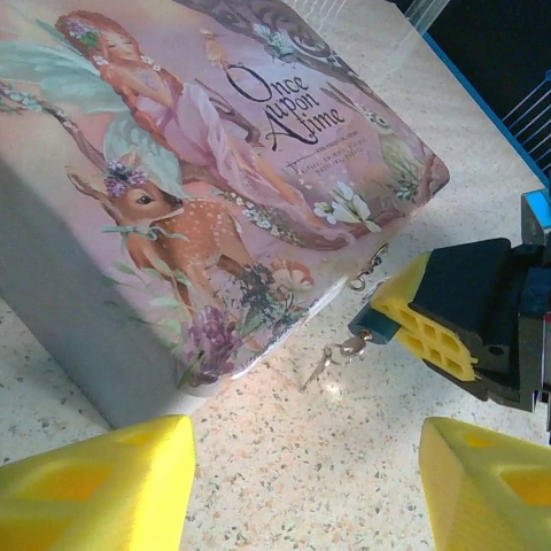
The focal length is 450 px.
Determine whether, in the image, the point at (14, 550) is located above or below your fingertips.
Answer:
below
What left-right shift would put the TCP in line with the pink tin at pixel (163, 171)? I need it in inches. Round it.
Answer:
left 2
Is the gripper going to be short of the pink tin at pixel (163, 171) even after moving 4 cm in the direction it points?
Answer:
yes
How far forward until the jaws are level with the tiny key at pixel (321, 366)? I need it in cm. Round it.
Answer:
14
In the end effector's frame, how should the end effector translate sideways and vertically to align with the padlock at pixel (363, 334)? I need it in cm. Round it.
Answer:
right 3 and down 6
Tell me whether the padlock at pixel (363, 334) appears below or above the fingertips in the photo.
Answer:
above
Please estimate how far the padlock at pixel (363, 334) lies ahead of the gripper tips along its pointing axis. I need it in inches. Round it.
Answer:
5
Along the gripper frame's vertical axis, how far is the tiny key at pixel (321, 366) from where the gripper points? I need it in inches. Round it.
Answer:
down 4
